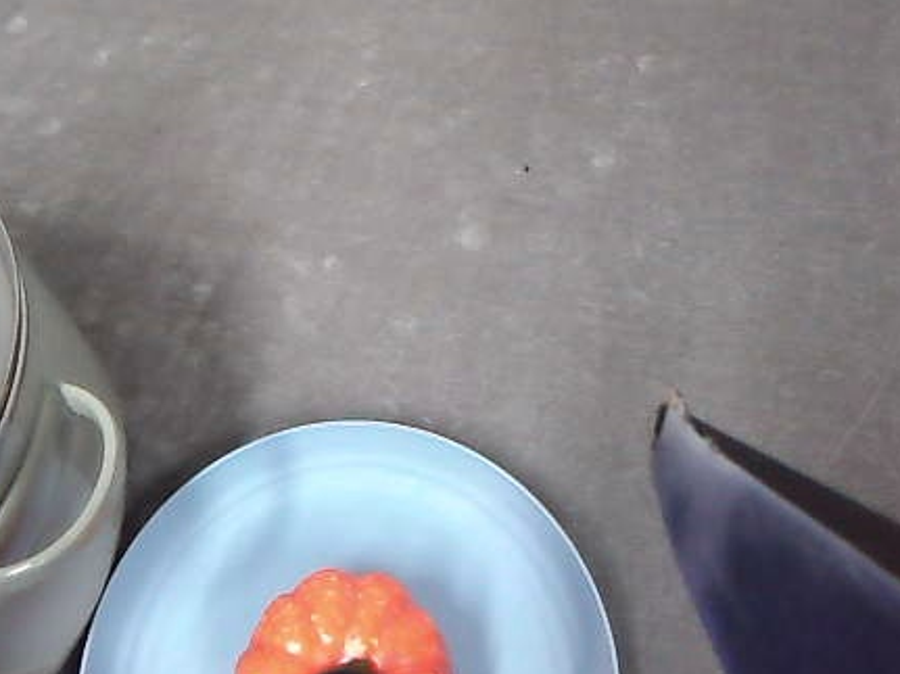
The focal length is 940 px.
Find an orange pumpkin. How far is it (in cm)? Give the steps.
Position in the image: (341, 616)
Edges: (239, 660), (447, 660)
Size in the image = 447 - 239 = 208 px
Actual size ≈ 7.1 cm
Distance = focal length × actual size / size in the image = 940 × 7.1 / 208 = 32.1 cm
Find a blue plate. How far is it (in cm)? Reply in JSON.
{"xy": [356, 495], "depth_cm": 40.8}
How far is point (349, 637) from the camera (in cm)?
32.0
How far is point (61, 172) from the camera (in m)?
0.561
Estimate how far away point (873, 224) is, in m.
0.463
